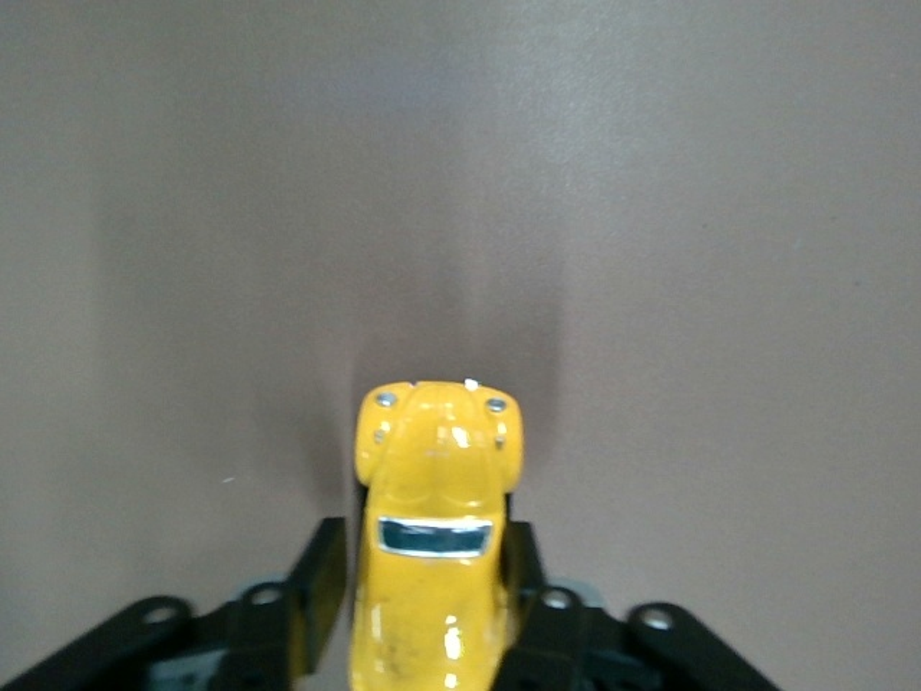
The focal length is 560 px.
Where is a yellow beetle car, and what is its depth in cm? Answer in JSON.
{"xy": [439, 445], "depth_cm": 14.3}
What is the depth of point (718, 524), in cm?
17.7
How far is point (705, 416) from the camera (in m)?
0.175
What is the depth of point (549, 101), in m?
0.169
